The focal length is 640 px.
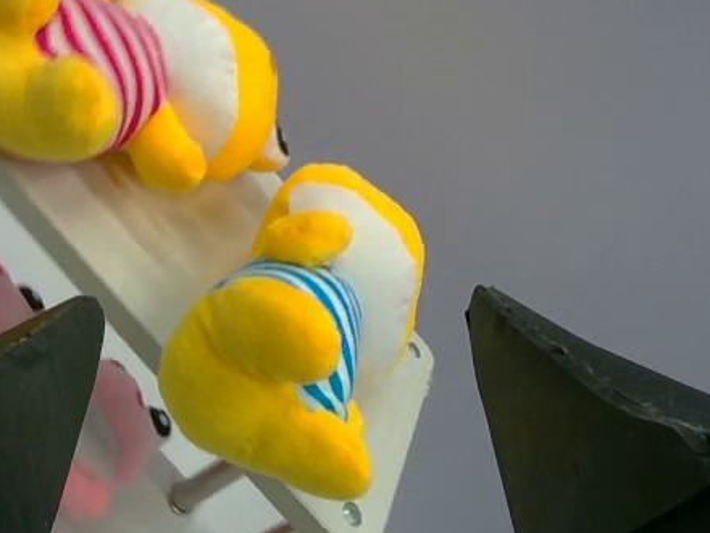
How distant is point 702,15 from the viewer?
49.0 cm

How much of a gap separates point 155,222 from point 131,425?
222 millimetres

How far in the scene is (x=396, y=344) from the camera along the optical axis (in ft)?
1.08

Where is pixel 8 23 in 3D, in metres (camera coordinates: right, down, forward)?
(-0.140, -0.098, 0.241)

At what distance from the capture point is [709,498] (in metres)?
0.07

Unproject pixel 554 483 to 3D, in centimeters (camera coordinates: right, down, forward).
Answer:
(3.1, 3.4, 10.5)

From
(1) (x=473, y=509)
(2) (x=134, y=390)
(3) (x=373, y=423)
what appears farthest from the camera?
(1) (x=473, y=509)

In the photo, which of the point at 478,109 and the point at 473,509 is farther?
the point at 473,509

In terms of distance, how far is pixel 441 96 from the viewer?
1.860 feet

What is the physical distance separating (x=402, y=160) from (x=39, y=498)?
518mm

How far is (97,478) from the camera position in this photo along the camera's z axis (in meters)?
0.46

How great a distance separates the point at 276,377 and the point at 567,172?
41.3cm

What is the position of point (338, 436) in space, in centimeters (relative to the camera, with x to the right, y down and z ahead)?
(-0.7, 6.5, 24.8)

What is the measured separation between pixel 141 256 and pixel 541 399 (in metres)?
0.24

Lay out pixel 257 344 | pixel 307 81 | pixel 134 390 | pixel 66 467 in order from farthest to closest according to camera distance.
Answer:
pixel 307 81
pixel 134 390
pixel 257 344
pixel 66 467

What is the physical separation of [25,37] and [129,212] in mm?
97

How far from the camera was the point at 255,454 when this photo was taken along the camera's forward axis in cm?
24.9

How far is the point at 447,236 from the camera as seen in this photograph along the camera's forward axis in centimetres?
62.1

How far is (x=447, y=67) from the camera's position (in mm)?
556

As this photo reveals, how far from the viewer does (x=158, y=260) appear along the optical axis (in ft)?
1.02

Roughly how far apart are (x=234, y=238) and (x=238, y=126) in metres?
0.07

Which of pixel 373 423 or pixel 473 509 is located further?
pixel 473 509

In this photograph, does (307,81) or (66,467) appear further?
(307,81)
